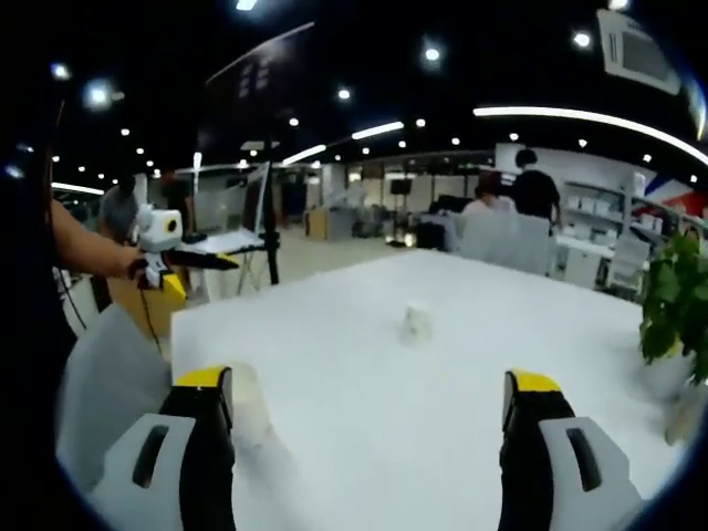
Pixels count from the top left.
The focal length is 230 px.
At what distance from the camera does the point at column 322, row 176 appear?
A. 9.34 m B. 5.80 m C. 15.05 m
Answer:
B
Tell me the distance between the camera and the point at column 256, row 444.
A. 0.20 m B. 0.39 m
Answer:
A
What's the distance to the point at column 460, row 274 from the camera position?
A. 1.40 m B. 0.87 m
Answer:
B
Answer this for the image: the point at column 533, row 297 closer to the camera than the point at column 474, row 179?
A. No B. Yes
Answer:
B
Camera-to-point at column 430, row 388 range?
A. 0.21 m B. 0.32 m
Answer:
B
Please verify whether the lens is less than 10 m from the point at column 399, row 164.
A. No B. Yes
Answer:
B
